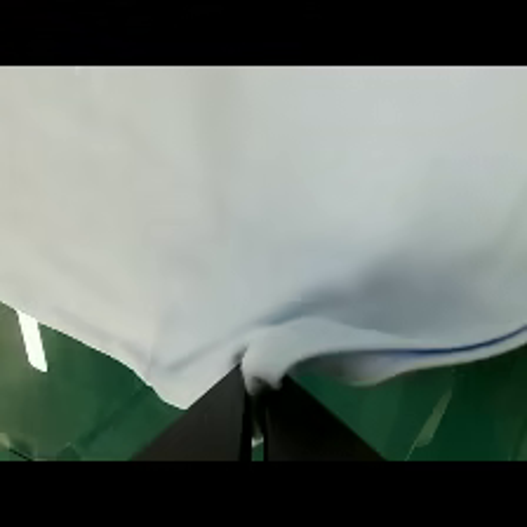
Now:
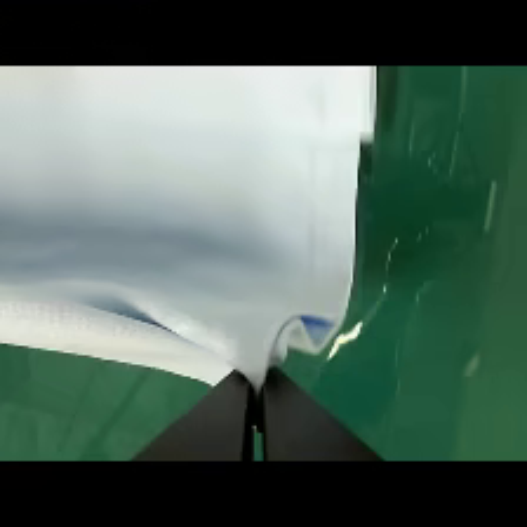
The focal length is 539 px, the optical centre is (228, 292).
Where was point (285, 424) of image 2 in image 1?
on the gripper
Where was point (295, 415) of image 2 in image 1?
on the gripper
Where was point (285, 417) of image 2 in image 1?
on the gripper
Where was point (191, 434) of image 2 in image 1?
on the gripper
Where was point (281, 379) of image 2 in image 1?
on the gripper
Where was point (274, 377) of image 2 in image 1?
on the gripper
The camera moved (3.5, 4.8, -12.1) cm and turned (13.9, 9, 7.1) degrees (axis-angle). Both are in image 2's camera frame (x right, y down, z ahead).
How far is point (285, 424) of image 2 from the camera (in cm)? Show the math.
Match in image 1: it moves with the camera, so can't triangulate
Estimated depth ≈ 12.1 cm
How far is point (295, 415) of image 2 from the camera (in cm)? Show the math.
Match in image 1: it moves with the camera, so can't triangulate
Estimated depth ≈ 12.4 cm
